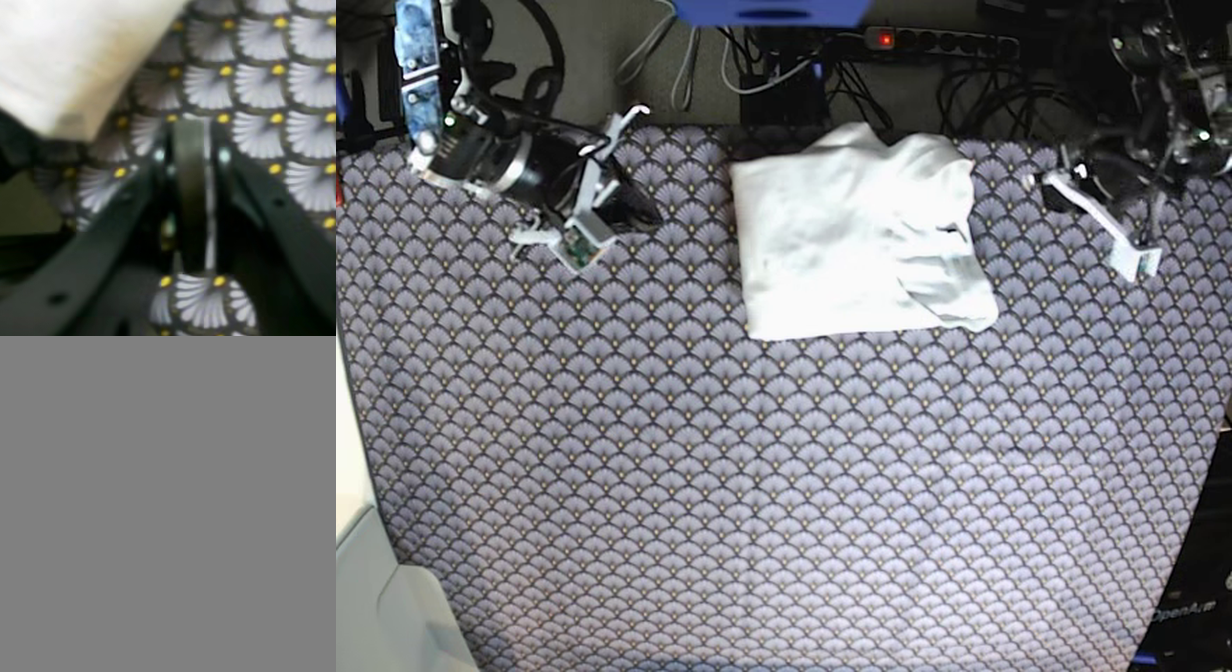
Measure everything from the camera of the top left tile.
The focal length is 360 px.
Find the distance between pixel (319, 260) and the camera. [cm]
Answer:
About 6.4 centimetres.
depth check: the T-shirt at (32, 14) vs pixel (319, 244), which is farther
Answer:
The T-shirt at (32, 14).
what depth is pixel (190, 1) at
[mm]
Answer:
About 202 millimetres.
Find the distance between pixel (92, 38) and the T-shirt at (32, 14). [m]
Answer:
About 0.028 metres.
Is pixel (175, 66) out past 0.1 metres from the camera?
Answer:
Yes.
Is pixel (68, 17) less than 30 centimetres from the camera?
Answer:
Yes.
